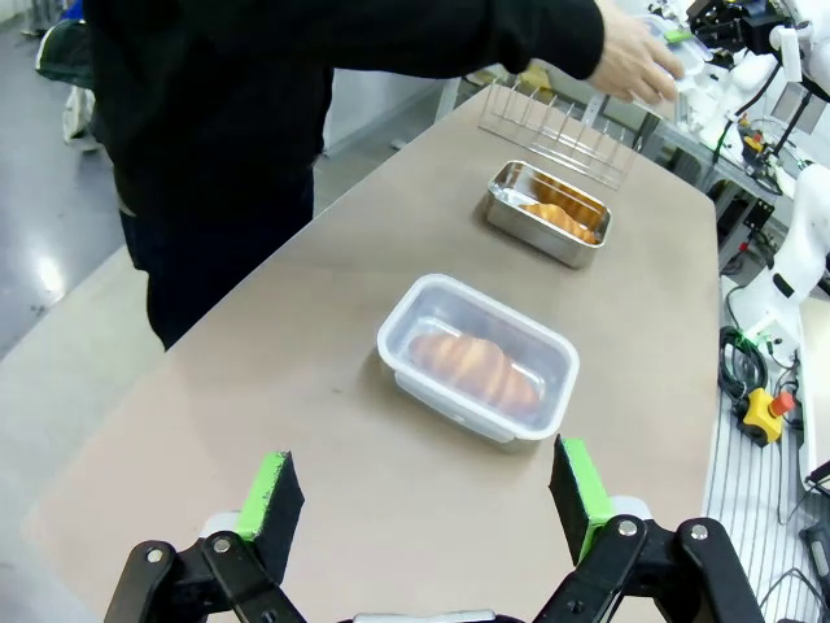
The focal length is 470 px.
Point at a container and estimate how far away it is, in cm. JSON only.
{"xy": [438, 305], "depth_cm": 50.4}
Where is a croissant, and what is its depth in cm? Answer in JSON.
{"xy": [471, 364], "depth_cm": 46.0}
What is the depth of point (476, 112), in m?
0.897
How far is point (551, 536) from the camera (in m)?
0.404
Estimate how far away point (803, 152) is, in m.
2.012
